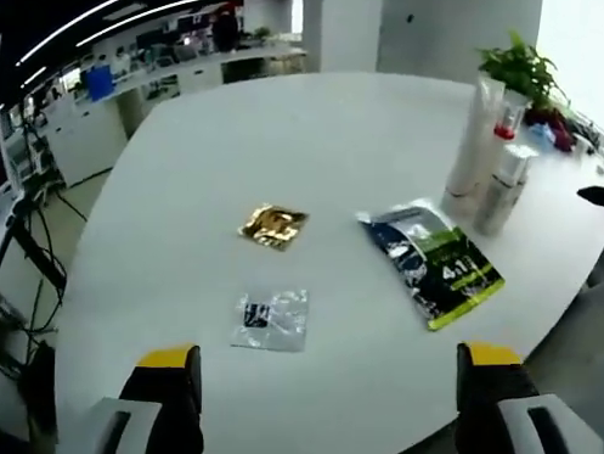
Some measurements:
how far away is the large white rounded table at pixel (274, 145) from the spot at (388, 91)
Answer in a sentence. -> A string stretched from the spot at (388, 91) to the large white rounded table at pixel (274, 145) would measure 57.3 centimetres.
how far away is the spot at (224, 259) from the spot at (393, 93)
Answer in a sentence. -> A string stretched from the spot at (393, 93) to the spot at (224, 259) would measure 81.0 centimetres.
how far away is the spot at (487, 46) from the spot at (257, 419)
Answer in a sentence. -> A string stretched from the spot at (257, 419) to the spot at (487, 46) would measure 297.0 centimetres.
how far away is the spot at (323, 57) from the spot at (308, 184)
Answer in a sentence. -> A string stretched from the spot at (308, 184) to the spot at (323, 57) would measure 259.5 centimetres.
In terms of distance to the camera, which is greater: the spot at (487, 46) or the large white rounded table at pixel (274, 145)? Answer in a sentence. -> Seen from the camera, of the spot at (487, 46) and the large white rounded table at pixel (274, 145) the further one is the spot at (487, 46).
